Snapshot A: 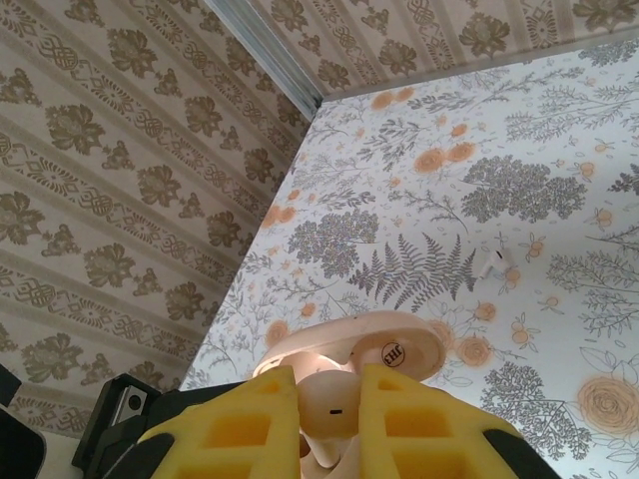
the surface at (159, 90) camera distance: 0.60 metres
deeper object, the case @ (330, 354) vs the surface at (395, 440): the case @ (330, 354)
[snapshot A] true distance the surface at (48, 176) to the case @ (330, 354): 0.55 metres
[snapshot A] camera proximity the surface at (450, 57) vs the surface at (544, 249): the surface at (544, 249)
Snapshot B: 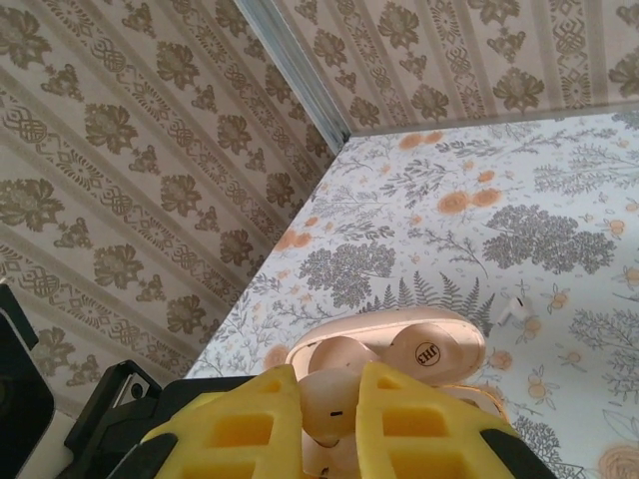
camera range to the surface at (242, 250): 0.71 metres
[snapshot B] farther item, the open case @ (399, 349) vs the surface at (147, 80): the surface at (147, 80)
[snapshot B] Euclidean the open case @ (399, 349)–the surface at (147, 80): 0.59 metres
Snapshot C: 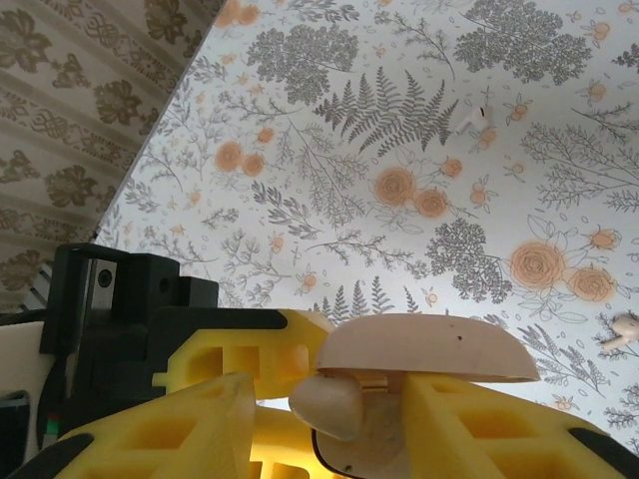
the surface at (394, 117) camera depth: 0.41 metres
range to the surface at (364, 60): 0.44 metres
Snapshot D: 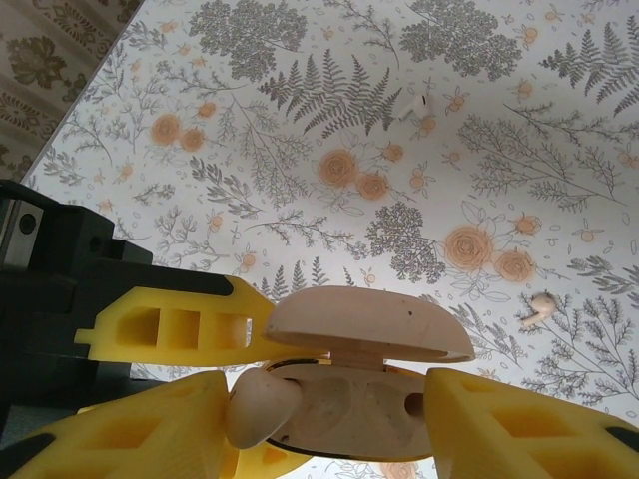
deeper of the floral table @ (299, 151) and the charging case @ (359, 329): the floral table
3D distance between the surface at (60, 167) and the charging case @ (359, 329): 0.53 metres
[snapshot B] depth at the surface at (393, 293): 0.47 metres
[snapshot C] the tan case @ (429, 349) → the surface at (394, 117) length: 0.36 metres
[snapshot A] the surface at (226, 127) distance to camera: 0.69 metres
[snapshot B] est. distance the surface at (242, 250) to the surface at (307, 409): 0.64 metres
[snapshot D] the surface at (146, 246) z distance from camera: 0.43 metres
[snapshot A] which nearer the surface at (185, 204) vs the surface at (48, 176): the surface at (48, 176)
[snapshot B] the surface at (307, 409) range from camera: 0.08 metres
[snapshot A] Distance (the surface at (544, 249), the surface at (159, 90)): 0.57 metres
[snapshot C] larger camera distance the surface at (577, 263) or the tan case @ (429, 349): the surface at (577, 263)
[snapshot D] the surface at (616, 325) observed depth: 0.31 metres
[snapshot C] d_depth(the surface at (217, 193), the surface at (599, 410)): 0.19 metres
